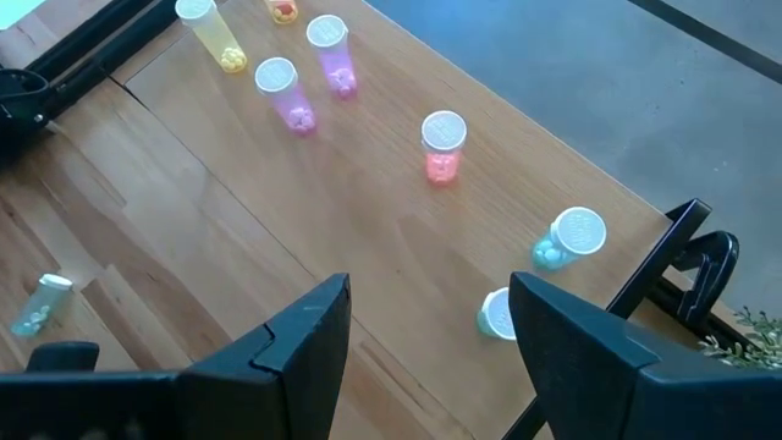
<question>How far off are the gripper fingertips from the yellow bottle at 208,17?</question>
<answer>27 cm</answer>
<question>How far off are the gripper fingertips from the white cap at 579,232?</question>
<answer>13 cm</answer>
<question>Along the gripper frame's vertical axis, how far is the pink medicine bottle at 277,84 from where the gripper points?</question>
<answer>up 5 cm</answer>
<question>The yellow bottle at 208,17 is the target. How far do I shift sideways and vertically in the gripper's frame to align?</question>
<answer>left 15 cm, up 9 cm</answer>
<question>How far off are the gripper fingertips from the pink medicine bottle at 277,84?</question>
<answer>20 cm</answer>
